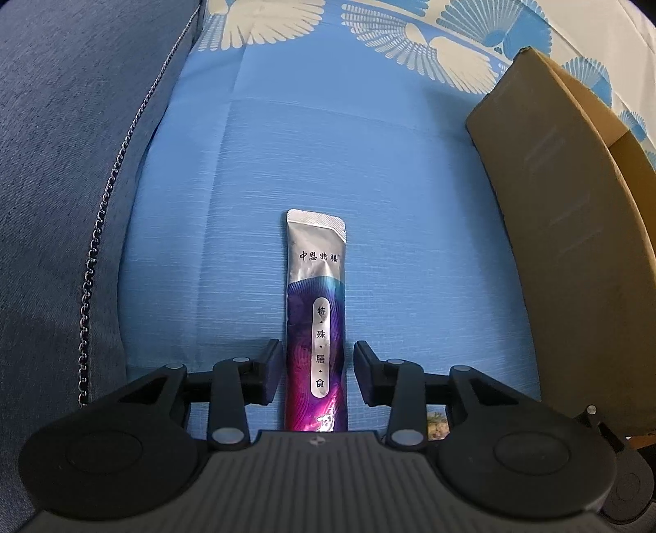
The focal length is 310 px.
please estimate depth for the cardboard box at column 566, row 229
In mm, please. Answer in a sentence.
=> Seen from the camera, the cardboard box at column 566, row 229 lies at a depth of 178 mm.
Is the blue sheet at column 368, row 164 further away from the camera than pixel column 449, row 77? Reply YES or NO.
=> NO
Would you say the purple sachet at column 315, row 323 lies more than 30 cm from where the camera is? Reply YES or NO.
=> NO
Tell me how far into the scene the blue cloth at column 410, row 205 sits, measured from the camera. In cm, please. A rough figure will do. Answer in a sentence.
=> Relative to the camera, the blue cloth at column 410, row 205 sits at a depth of 23 cm.
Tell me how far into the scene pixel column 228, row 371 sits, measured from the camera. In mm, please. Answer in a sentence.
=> Measured from the camera, pixel column 228, row 371 is 92 mm away.
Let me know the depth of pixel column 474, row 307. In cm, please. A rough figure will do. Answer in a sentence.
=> The camera is separated from pixel column 474, row 307 by 21 cm.
